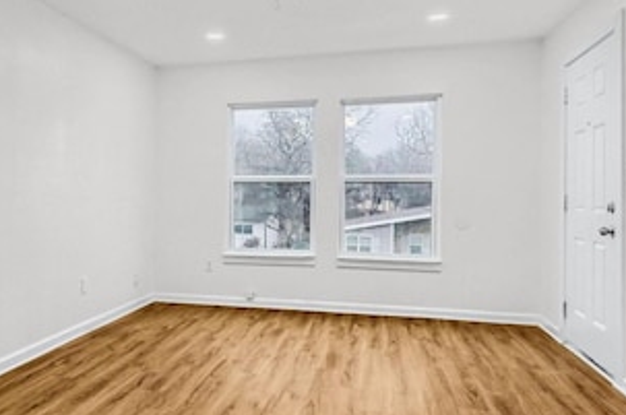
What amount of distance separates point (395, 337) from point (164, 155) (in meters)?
3.00

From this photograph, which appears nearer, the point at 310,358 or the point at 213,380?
the point at 213,380

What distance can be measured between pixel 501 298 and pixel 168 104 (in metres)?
3.81

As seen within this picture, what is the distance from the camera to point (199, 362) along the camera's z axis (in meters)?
3.79

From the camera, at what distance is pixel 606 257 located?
161 inches

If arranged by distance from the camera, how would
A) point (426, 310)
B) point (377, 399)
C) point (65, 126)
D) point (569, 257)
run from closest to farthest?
point (377, 399) → point (65, 126) → point (569, 257) → point (426, 310)

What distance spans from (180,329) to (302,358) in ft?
4.03

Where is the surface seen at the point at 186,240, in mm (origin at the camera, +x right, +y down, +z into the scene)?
(-1397, 358, 5840)

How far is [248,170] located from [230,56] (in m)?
1.21

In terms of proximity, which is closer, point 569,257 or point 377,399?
point 377,399

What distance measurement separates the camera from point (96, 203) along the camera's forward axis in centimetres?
455

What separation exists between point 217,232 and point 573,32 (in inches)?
139

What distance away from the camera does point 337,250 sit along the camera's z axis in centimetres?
575

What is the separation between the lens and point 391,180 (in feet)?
19.0

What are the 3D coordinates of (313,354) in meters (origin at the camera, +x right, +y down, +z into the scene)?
(-0.05, 1.08, 4.18)

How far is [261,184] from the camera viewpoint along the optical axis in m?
5.92

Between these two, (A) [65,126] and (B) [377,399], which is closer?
(B) [377,399]

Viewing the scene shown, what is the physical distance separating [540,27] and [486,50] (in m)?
0.52

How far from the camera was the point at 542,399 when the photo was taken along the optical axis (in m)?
3.52

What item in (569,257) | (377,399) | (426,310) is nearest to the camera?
(377,399)

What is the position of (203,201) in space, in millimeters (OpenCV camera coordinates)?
(-1214, -67, 5837)

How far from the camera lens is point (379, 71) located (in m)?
5.69

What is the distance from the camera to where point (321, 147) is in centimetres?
579
